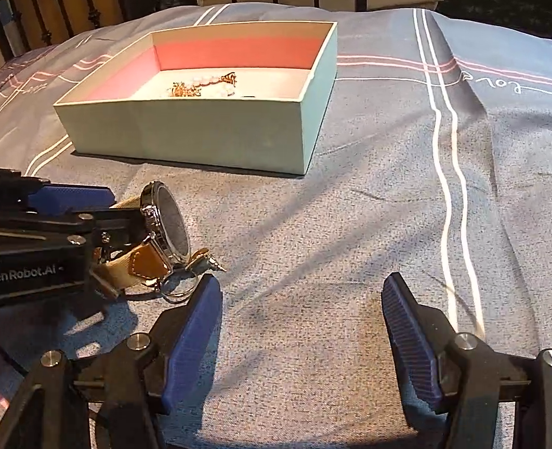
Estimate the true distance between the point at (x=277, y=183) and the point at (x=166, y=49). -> 0.229 metres
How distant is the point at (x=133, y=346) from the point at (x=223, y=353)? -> 0.048 metres
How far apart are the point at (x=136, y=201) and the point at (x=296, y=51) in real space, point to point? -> 0.201 metres
